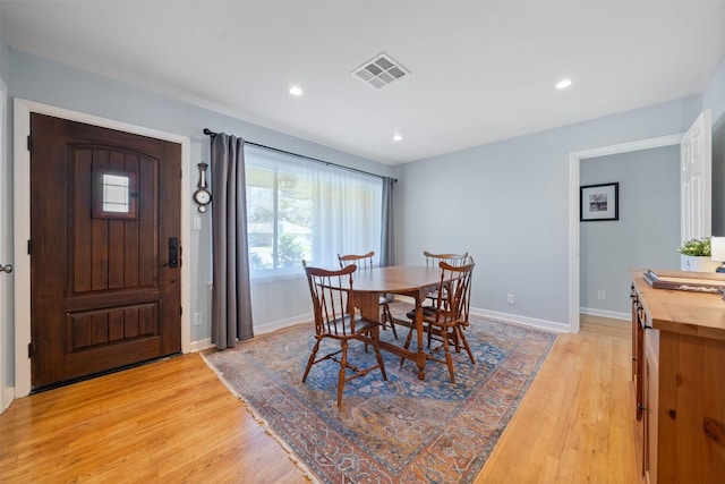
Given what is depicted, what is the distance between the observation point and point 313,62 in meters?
2.08

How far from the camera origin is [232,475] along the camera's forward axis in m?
1.34

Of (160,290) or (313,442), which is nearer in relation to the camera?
(313,442)

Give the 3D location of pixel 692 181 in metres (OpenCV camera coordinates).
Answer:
(2.69, -0.49, 2.26)

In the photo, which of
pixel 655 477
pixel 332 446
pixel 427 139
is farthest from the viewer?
pixel 427 139

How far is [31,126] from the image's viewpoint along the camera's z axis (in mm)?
1974

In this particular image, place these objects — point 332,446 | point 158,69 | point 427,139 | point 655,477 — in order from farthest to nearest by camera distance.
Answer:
point 427,139
point 158,69
point 332,446
point 655,477

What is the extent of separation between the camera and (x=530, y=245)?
356 cm

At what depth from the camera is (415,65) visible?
6.92 ft

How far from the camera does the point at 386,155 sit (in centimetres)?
452

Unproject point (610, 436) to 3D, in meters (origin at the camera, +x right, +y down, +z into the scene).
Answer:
(1.40, 1.10, 1.57)

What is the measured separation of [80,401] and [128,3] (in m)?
2.54

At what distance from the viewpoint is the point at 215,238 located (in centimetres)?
278

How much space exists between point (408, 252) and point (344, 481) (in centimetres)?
384

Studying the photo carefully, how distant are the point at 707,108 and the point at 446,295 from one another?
2721 mm

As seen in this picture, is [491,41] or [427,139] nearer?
[491,41]

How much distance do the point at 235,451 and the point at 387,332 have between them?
2.04 meters

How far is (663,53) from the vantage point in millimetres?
1968

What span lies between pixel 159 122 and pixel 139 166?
447 mm

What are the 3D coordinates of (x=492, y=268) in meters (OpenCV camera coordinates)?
(1.82, 0.37, 3.90)

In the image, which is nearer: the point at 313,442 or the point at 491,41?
the point at 313,442

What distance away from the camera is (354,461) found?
1409 millimetres

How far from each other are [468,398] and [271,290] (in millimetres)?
2381
